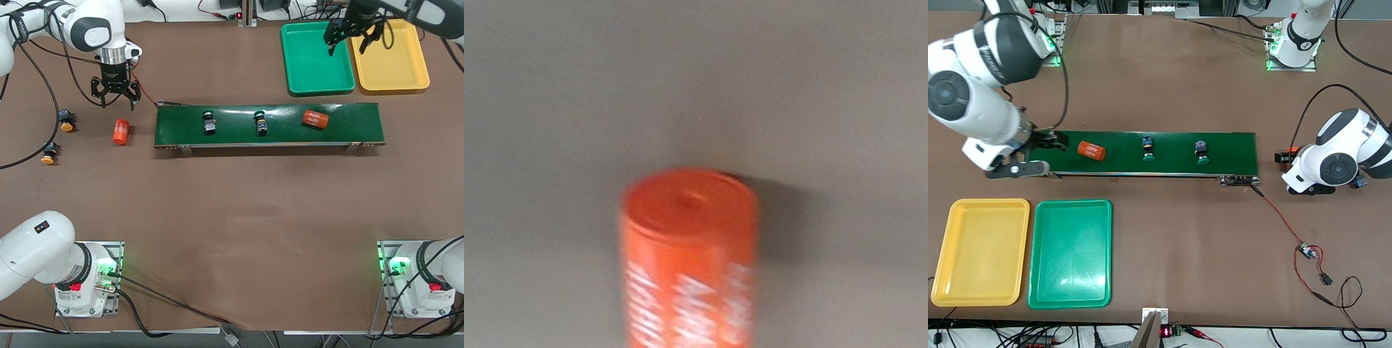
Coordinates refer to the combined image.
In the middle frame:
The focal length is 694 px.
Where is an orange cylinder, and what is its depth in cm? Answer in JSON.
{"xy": [689, 288], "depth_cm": 23.0}
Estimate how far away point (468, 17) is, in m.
0.24
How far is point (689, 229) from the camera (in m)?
0.23
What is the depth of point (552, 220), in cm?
27.9
